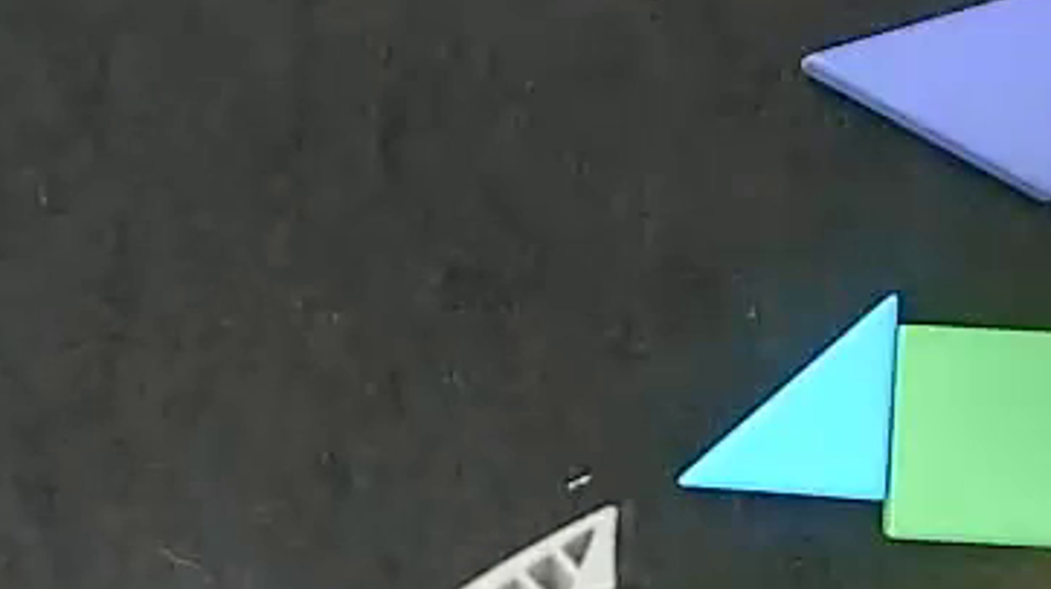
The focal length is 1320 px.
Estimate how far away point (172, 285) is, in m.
0.223
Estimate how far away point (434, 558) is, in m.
0.222
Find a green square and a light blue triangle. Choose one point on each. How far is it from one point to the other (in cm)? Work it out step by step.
Green square: pixel (997, 436), depth ≈ 21.1 cm
Light blue triangle: pixel (808, 430), depth ≈ 21.2 cm
Gap in the image plane ≈ 3.0 cm
Depth gap = 21.2 − 21.1 = 0.1 cm
Straight-line distance = √(gap in the image plane² + depth gap²) = √(3.0² + 0.1²) = 3.0 cm
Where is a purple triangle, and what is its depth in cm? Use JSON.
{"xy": [1008, 68], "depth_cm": 21.3}
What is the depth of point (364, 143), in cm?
22.2
